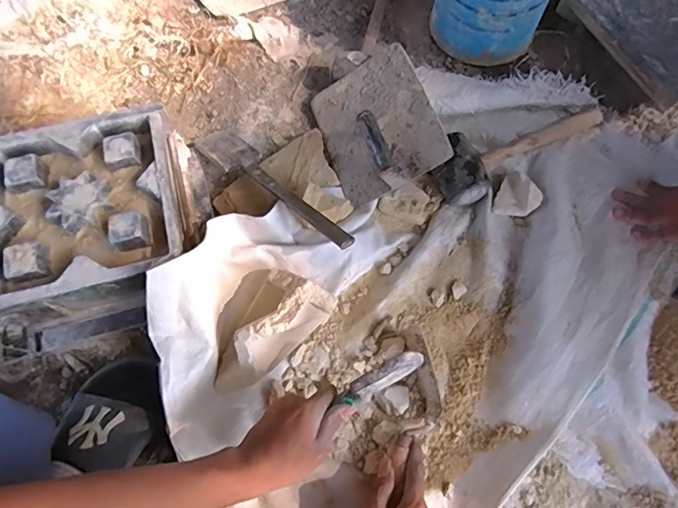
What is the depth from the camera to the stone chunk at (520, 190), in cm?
69.2
